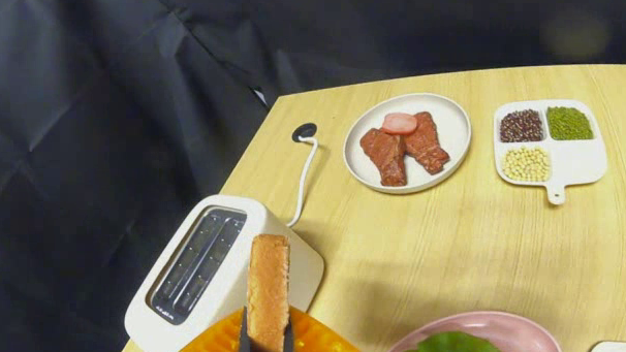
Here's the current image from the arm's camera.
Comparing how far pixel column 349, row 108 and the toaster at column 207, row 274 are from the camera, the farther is pixel column 349, row 108.
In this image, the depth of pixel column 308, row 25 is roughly 79 cm.
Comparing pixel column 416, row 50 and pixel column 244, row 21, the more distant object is pixel column 244, row 21.
